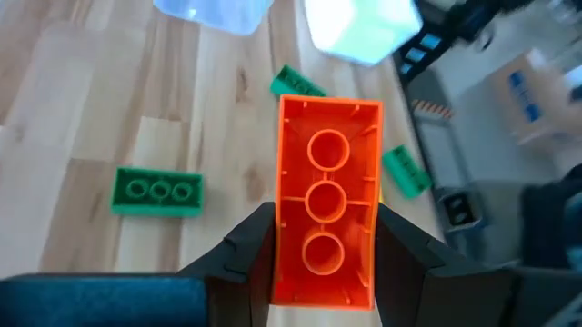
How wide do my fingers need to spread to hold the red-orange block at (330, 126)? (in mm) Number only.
32

